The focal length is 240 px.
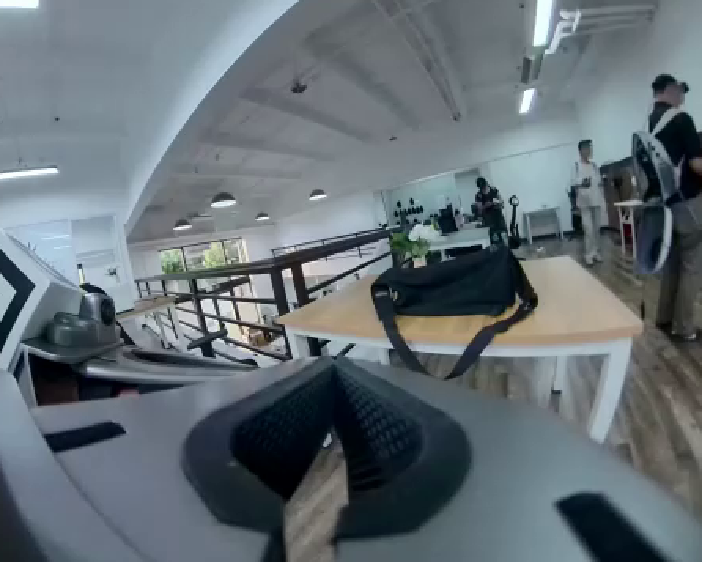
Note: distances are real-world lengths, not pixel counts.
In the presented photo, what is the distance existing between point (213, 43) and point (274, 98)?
2735mm

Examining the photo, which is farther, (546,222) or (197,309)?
(546,222)

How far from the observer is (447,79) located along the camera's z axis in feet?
10.257

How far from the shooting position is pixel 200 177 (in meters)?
4.302

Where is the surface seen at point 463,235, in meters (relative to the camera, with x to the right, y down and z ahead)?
(1.463, -0.557, 2.896)

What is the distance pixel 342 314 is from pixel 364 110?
194.35 inches

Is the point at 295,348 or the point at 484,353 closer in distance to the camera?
the point at 484,353

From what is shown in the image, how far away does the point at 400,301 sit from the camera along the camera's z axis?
2.611 ft

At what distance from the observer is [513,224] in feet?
11.117

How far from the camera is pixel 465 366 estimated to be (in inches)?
22.62

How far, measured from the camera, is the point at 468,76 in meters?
3.169

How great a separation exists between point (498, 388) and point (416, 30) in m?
3.749

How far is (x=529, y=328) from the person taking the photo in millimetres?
523

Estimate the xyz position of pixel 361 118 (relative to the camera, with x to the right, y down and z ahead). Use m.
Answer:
(0.280, -3.585, 4.530)

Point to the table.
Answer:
[583,304]

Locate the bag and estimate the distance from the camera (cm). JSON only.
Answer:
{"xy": [455, 285], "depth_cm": 71.7}

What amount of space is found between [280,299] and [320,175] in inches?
231.75

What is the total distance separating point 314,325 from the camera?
0.915 m

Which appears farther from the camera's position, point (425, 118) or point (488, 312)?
point (425, 118)
